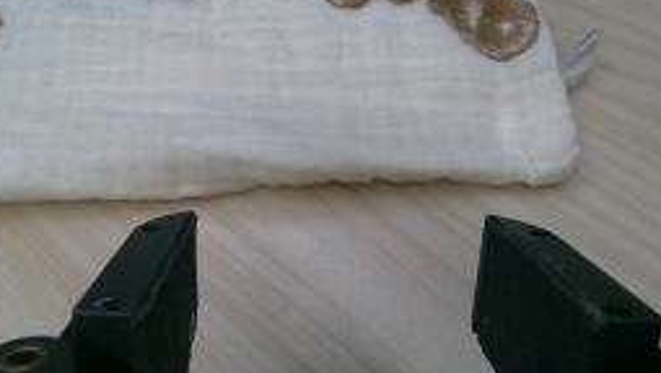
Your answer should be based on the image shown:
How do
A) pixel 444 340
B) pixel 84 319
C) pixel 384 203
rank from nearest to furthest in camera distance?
pixel 84 319, pixel 444 340, pixel 384 203

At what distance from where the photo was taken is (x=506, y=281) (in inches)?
3.59

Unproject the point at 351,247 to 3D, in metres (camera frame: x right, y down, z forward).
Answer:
(0.005, 0.017, 0.153)

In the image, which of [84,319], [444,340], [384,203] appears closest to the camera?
[84,319]

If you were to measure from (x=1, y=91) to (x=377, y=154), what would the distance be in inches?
4.54

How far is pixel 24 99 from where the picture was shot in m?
0.16

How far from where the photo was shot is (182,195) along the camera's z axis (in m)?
0.16

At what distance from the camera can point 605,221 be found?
6.32 inches

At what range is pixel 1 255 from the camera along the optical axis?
0.483 ft

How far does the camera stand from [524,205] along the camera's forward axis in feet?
0.53

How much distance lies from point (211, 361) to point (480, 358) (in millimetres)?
65

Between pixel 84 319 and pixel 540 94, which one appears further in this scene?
pixel 540 94

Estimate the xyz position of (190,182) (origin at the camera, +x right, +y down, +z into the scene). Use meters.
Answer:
(-0.041, -0.001, 0.161)

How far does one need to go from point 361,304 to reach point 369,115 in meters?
0.06

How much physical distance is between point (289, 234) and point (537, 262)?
0.08m

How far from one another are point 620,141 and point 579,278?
4.49 inches

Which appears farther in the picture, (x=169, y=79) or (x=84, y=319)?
(x=169, y=79)

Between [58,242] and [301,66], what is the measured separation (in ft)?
0.29

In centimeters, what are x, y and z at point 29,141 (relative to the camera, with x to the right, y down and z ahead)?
(-9.0, -1.4, 16.1)

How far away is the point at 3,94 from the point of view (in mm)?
164

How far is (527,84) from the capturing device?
0.18 m

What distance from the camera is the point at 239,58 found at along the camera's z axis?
17.6 cm

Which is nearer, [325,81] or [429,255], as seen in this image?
[429,255]
